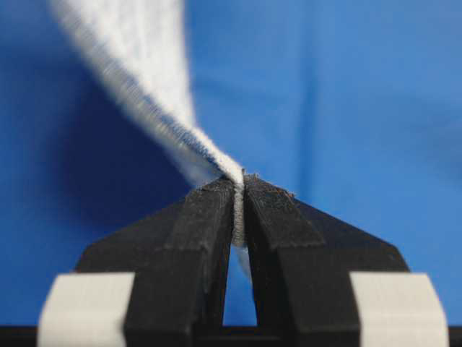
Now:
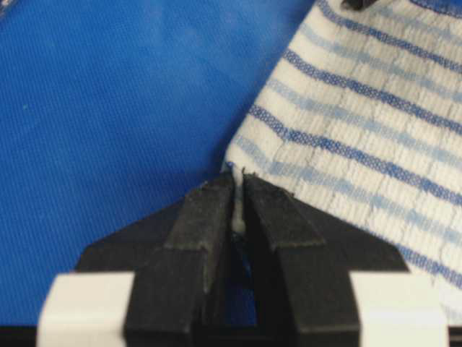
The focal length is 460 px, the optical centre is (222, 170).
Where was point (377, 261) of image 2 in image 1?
on the gripper
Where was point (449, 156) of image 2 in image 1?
out of view
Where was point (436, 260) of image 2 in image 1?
out of view
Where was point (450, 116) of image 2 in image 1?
out of view
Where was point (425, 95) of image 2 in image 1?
out of view
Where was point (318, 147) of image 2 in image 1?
out of view
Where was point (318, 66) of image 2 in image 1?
out of view
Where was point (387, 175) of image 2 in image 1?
out of view
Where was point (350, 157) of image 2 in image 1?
out of view
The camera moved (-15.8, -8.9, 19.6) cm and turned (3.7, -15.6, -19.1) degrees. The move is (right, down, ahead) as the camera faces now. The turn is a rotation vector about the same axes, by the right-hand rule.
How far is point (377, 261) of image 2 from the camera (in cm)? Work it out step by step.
In image 1: it moves with the camera, so can't triangulate
Depth: about 7.7 cm
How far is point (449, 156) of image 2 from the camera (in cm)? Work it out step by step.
In image 1: out of view, so can't triangulate
Depth: about 16.6 cm
